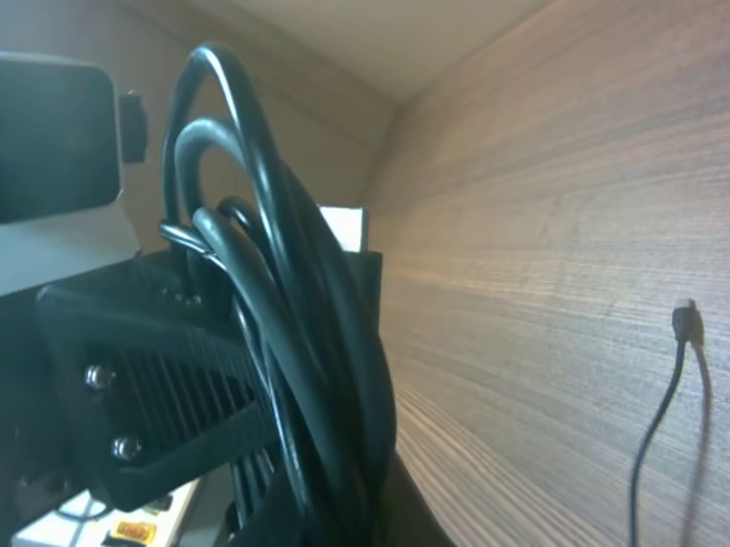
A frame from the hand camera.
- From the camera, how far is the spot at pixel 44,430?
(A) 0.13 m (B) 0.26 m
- A
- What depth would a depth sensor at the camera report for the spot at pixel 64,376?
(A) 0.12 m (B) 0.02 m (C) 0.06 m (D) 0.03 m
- A
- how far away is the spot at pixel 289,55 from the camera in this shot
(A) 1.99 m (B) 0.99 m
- B
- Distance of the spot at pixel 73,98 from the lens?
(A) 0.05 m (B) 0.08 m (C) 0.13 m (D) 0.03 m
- C
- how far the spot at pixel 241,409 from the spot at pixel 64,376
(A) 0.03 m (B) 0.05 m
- B
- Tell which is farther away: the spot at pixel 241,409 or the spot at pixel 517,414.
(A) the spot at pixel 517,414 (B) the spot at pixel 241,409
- A
